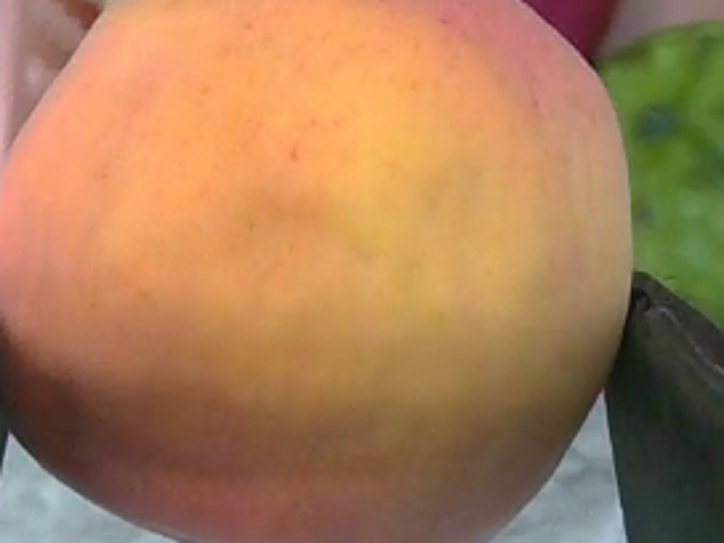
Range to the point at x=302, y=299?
107 mm.
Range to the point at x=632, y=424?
130 mm.
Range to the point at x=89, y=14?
247 mm.
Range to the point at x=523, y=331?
114 mm.
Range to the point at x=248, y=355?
108 mm.
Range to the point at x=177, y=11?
115 mm.
